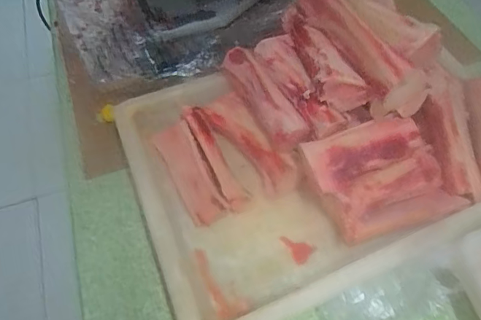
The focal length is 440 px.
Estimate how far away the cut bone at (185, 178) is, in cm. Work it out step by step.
Edges: (166, 128), (213, 222)
True size ~ 16.9 cm
Size in pixels = sqrt((213 - 166)**2 + (222 - 128)**2) = 105 px
Depth = focal length * true size / size in pixels = 440 * 16.9 / 105 = 70.8 cm
